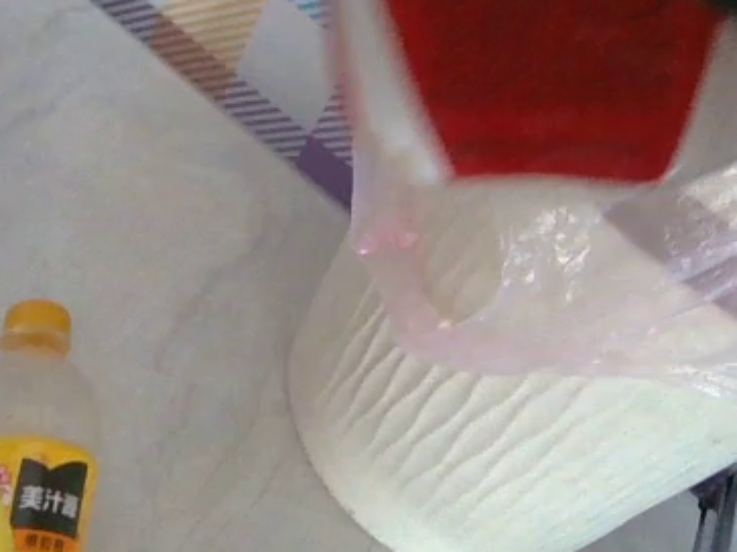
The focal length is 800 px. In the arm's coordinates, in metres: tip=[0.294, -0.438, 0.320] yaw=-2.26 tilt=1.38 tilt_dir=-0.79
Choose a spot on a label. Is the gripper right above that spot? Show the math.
Label: at (43, 479)
Where the gripper would land: below the image
Offset right in the image ≈ -0.039 m
Offset up in the image ≈ 0.128 m
Image right, in the arm's axes = (cos(yaw), sin(yaw)) = (cos(-2.26), sin(-2.26)) = (-0.636, -0.772)
Image up, in the arm's axes = (-sin(yaw), cos(yaw)) = (0.772, -0.636)
Move = offset right · image right + offset up · image up = -0.039 · (-0.636, -0.772) + 0.128 · (0.772, -0.636) = (0.124, -0.051) m
Goal = tip + move = (0.294, -0.438) + (0.124, -0.051) = (0.418, -0.489) m
Length of the move = √(0.124² + (-0.051)²) = 0.134 m
Lined up (within 0.02 m)? 0.134 ≥ 0.02, so no
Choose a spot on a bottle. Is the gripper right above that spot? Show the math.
Bottle: at (27, 425)
Where the gripper would land: below the image
Offset right in the image ≈ -0.053 m
Offset up in the image ≈ 0.149 m
Image right, in the arm's axes = (cos(yaw), sin(yaw)) = (cos(-2.26), sin(-2.26)) = (-0.636, -0.772)
Image up, in the arm's axes = (-sin(yaw), cos(yaw)) = (0.772, -0.636)
Move = offset right · image right + offset up · image up = -0.053 · (-0.636, -0.772) + 0.149 · (0.772, -0.636) = (0.149, -0.054) m
Goal = tip + move = (0.294, -0.438) + (0.149, -0.054) = (0.443, -0.492) m
Length of the move = √(0.149² + (-0.054)²) = 0.158 m
Lined up (within 0.02 m)? 0.158 ≥ 0.02, so no
